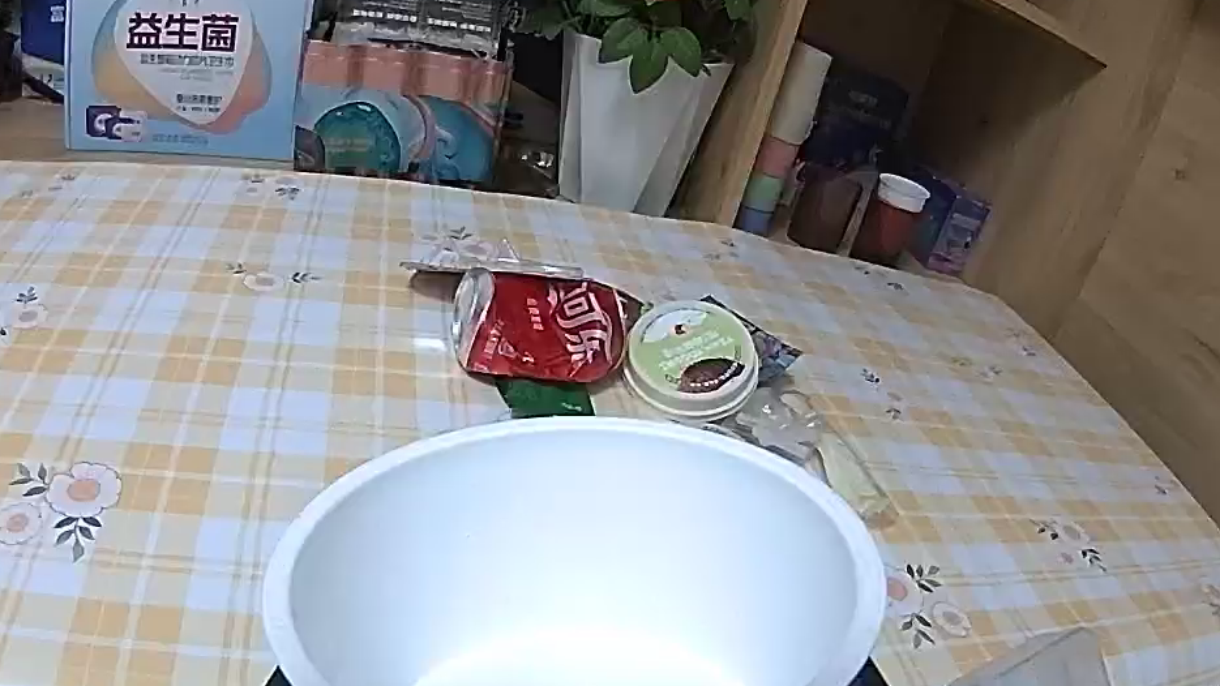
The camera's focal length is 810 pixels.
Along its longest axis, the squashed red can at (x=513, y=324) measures 10 cm.
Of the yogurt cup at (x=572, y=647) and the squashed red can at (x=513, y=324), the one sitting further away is the squashed red can.
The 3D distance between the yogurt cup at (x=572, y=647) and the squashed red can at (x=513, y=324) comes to 35 cm.
